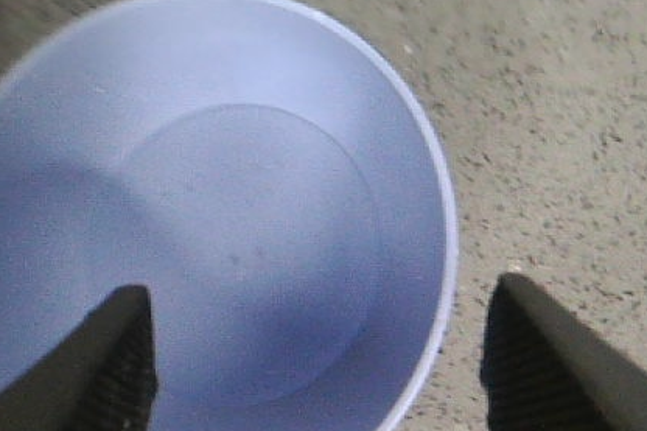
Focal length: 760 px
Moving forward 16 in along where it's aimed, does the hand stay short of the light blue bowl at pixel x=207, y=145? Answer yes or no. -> no
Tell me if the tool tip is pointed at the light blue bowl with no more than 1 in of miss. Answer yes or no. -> no
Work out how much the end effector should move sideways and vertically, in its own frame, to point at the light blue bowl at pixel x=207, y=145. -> left by 1.7 in, down by 1.4 in
